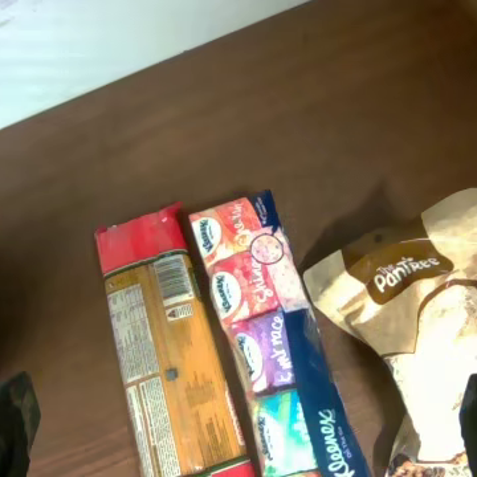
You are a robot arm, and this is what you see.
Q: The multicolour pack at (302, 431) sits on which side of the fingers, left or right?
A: right
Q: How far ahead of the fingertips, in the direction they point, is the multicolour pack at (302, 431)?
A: 5.2 inches
